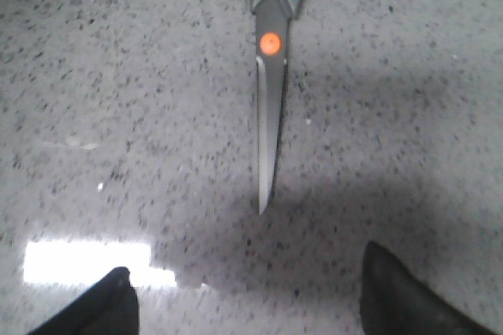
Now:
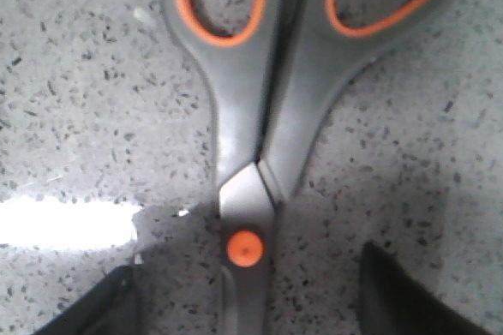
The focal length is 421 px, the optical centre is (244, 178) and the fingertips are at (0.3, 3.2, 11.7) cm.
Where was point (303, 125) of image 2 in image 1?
out of view
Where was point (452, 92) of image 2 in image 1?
out of view
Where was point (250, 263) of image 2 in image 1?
[273, 52]
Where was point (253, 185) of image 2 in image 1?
[274, 6]
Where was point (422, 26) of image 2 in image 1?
out of view
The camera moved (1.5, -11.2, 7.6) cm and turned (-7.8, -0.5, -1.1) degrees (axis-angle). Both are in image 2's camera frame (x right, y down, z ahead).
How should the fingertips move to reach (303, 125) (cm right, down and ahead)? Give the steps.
Same point in image 1: out of view, so can't triangulate
Depth by eye ≈ 11.4 cm
Right of the camera = (x - centre x) × depth / focal length = (303 - 244) × 11.4 / 421 = 1.6 cm
Down from the camera = (y - centre y) × depth / focal length = (125 - 178) × 11.4 / 421 = -1.4 cm
From the fingertips = (right, down, depth) - fingertips = (1.6, -1.4, 11.4) - (0.3, 3.2, 11.7) = (1.3, -4.6, -0.3) cm
Would closing now pinch that exact spot? no
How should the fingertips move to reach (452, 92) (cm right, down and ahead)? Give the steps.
Same point in image 1: out of view, so can't triangulate
Depth by eye ≈ 11.9 cm
Right of the camera = (x - centre x) × depth / focal length = (452 - 244) × 11.9 / 421 = 5.9 cm
Down from the camera = (y - centre y) × depth / focal length = (92 - 178) × 11.9 / 421 = -2.4 cm
From the fingertips = (right, down, depth) - fingertips = (5.9, -2.4, 11.9) - (0.3, 3.2, 11.7) = (5.6, -5.6, 0.2) cm
Would closing now pinch that exact spot? no
